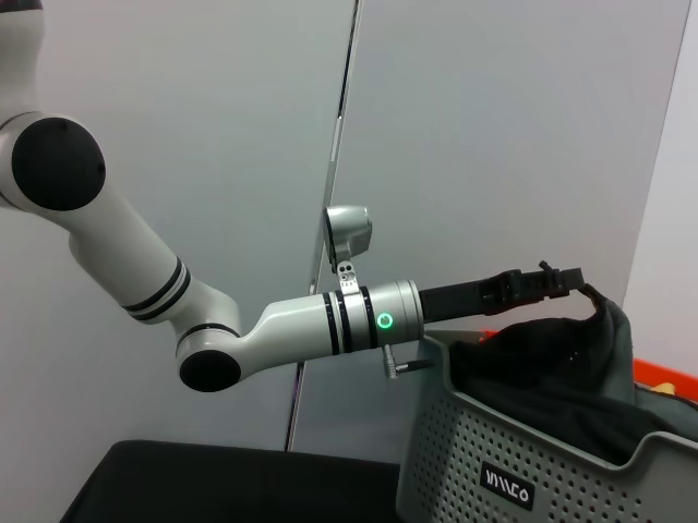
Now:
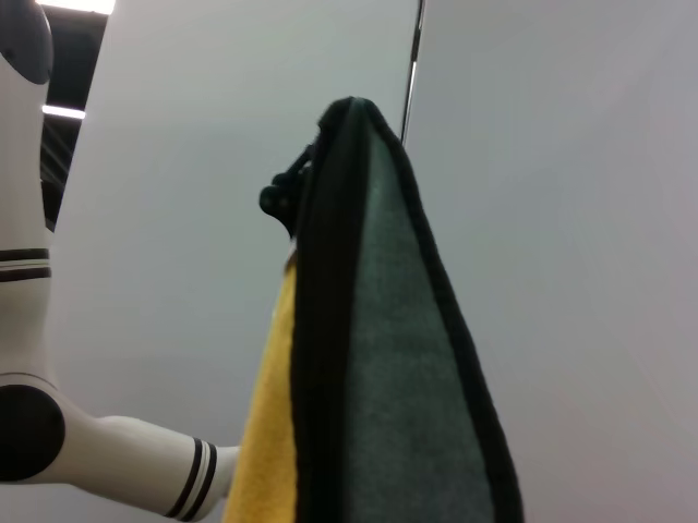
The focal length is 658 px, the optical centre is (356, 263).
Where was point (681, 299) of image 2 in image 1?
[641, 66]
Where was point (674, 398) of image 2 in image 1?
[617, 162]
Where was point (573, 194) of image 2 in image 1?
out of view
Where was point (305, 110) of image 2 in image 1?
out of view
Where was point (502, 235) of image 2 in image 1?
out of view
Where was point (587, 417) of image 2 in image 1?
[535, 178]
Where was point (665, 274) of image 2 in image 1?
[631, 40]
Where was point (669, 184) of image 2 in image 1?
out of view
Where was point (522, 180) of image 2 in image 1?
out of view
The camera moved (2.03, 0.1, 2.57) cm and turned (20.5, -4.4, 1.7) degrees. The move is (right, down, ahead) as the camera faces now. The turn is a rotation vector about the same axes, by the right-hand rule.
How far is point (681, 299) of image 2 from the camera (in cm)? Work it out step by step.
Same point in image 1: (641, 66)
Lens distortion: small
Without the rotation = (641, 66) rotated by (-20.5, 4.4, -1.7) degrees = (687, 296)
Shift in x = 687 - 681 = 6 px, too small to triangulate
Depth by eye: about 78.8 cm
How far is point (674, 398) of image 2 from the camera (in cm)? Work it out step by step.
Same point in image 1: (617, 162)
Lens distortion: small
Without the rotation = (617, 162) rotated by (-20.5, 4.4, -1.7) degrees = (680, 392)
Shift in x = 680 - 674 = 6 px, too small to triangulate
Depth by eye: about 76.2 cm
